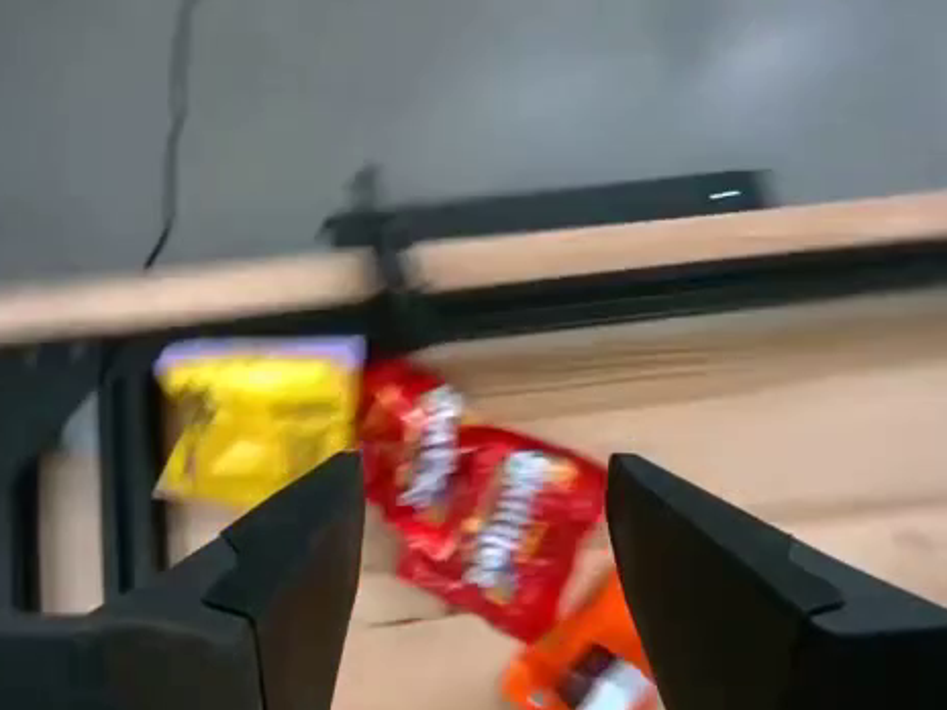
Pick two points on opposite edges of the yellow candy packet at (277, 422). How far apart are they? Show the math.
Physical size ≈ 7.1 cm
Endpoints: (181, 424), (354, 421)
Size in pixels = √((354 − 181)² + (424 − 421)²) = 173 px
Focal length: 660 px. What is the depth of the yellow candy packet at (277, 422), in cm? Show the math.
Depth = focal length × physical size ÷ size in pixels = 660 × 7.1 ÷ 173 = 27.1 cm
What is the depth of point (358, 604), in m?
0.27
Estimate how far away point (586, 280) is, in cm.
28.0
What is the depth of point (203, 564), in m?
0.07
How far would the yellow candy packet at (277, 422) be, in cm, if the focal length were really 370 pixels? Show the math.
Depth = focal length × physical size ÷ size in pixels = 370 × 7.1 ÷ 173 = 15.2 cm
